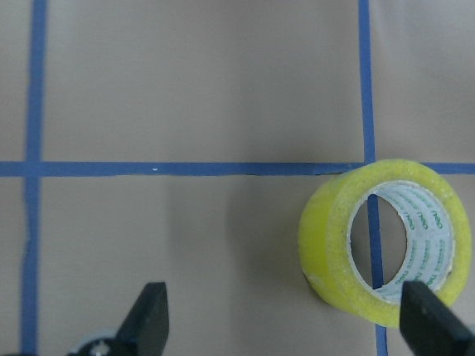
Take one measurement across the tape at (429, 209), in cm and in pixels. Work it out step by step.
Real size ≈ 12.1 cm
Edges: (306, 276), (464, 211)
Size in pixels = sqrt((464 - 306)^2 + (276 - 211)^2) = 171 px
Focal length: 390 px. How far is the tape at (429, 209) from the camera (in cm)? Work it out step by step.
Depth = focal length * real size / size in pixels = 390 * 12.1 / 171 = 27.6 cm
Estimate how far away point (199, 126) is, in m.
0.28
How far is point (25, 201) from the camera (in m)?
0.25
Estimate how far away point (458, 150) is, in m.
0.34
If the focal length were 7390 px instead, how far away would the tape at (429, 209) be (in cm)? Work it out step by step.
Depth = focal length * real size / size in pixels = 7390 * 12.1 / 171 = 522.9 cm
